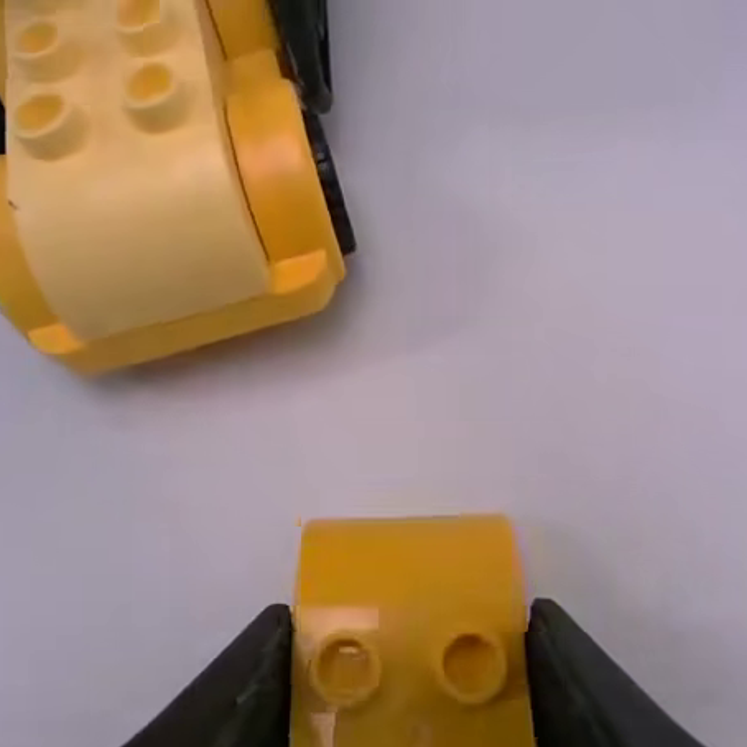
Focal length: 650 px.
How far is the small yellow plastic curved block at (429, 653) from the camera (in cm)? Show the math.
True size ≈ 2.9 cm
Opposite edges: (295, 653), (522, 653)
Size in the image = 522 − 295 = 227 px
Depth = focal length × true size ÷ size in the image = 650 × 2.9 ÷ 227 = 8.3 cm
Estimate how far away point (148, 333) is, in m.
0.108
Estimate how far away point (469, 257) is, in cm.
13.4
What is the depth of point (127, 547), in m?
0.113
